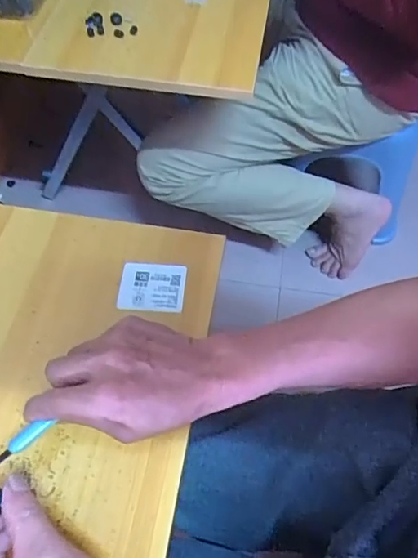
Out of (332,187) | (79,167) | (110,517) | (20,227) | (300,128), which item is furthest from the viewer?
(79,167)

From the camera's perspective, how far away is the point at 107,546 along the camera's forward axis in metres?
0.350

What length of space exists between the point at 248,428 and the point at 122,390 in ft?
0.619

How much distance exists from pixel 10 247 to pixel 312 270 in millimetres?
687

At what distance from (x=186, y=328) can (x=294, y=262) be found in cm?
64.6

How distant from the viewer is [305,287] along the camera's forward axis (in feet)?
3.297

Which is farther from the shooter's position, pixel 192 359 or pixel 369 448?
pixel 369 448

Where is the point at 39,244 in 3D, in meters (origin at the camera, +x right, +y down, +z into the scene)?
(-0.163, -0.034, 0.475)

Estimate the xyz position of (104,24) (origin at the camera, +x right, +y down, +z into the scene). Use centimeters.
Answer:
(-14.1, -34.4, 64.4)

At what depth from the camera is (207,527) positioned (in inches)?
21.03

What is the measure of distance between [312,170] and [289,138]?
0.129 meters

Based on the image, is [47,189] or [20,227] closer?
[20,227]

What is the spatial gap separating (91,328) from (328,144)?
546mm

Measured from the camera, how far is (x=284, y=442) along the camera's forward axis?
0.462 metres

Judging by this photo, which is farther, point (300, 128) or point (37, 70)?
point (300, 128)

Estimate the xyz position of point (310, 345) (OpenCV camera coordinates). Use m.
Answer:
(0.079, 0.052, 0.375)

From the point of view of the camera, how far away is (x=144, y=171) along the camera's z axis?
0.840 meters

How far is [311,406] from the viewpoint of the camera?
1.524 ft

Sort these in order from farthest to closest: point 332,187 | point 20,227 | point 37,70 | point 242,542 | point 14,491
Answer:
point 332,187
point 37,70
point 242,542
point 20,227
point 14,491

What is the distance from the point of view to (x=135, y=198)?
1.161 m

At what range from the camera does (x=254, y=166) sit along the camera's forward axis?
0.839m

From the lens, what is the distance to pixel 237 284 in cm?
101.9

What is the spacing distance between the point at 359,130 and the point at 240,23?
0.855 ft
